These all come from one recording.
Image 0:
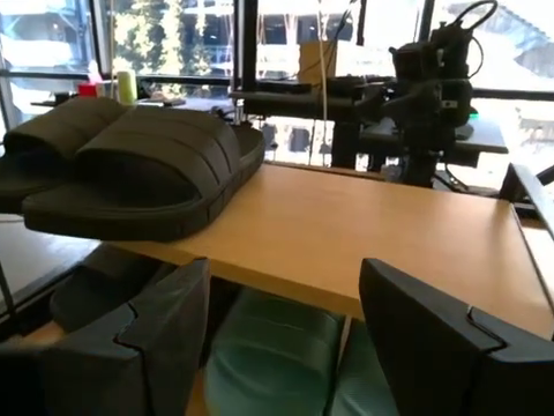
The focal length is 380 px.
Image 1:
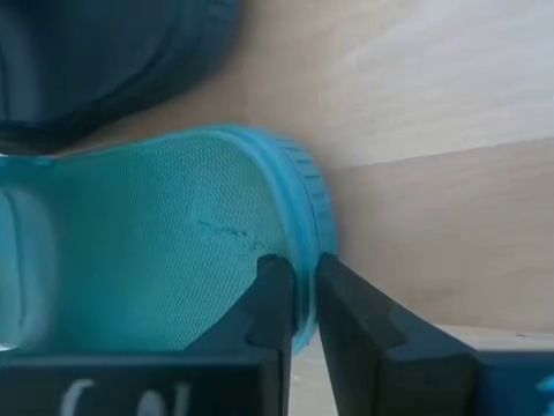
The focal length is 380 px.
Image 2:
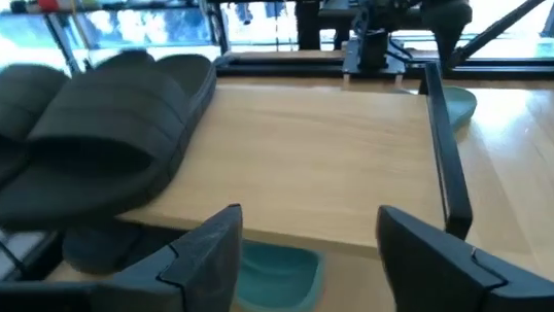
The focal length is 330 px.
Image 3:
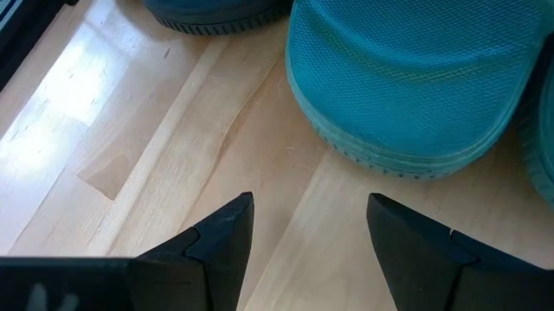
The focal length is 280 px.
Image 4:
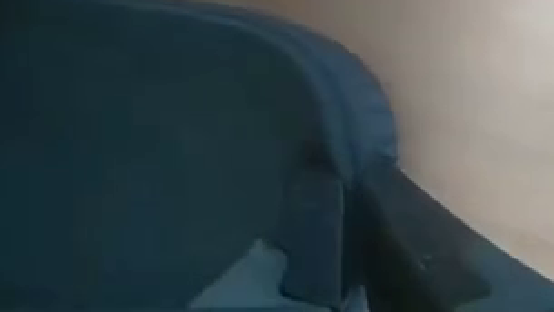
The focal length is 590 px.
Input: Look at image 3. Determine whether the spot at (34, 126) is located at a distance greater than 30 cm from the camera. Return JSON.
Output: {"answer": false}
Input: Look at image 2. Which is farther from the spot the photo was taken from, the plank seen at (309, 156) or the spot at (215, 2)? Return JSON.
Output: {"answer": "spot at (215, 2)"}
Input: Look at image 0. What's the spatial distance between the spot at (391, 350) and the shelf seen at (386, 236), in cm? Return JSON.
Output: {"answer_cm": 17.0}
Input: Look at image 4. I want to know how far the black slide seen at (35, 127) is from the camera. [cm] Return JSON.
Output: {"answer_cm": 15.0}
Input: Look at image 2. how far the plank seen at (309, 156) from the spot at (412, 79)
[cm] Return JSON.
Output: {"answer_cm": 52.5}
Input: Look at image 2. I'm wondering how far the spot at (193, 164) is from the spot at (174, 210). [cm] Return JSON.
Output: {"answer_cm": 5.0}
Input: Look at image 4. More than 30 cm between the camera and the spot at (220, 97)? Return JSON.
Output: {"answer": false}
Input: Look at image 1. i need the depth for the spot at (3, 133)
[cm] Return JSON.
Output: {"answer_cm": 18.9}
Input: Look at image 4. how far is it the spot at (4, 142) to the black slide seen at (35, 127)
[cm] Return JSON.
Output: {"answer_cm": 1.0}
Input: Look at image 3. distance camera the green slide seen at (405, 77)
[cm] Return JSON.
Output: {"answer_cm": 10.8}
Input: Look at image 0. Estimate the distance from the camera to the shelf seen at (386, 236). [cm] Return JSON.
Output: {"answer_cm": 25.1}
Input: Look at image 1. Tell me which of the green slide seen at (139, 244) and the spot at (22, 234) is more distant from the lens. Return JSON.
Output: {"answer": "spot at (22, 234)"}
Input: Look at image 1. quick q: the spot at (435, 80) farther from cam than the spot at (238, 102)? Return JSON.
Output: {"answer": false}
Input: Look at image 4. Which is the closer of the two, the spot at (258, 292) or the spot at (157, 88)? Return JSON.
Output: {"answer": "spot at (258, 292)"}
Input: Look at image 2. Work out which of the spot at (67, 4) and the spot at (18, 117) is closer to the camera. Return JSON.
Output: {"answer": "spot at (18, 117)"}
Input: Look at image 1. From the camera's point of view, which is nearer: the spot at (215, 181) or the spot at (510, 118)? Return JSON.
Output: {"answer": "spot at (510, 118)"}
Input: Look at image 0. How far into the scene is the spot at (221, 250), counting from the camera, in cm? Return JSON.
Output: {"answer_cm": 22.2}
